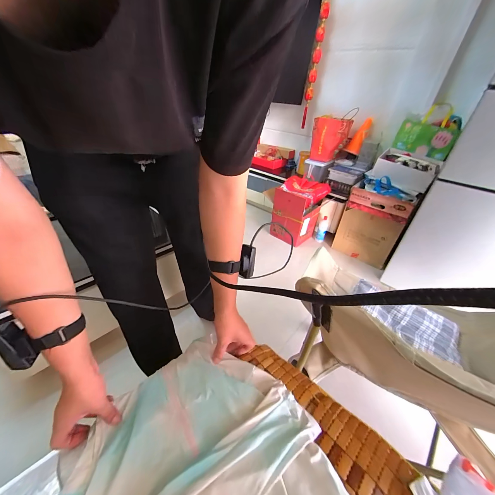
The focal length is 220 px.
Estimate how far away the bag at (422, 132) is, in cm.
135.1
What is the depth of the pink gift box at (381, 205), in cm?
136.9
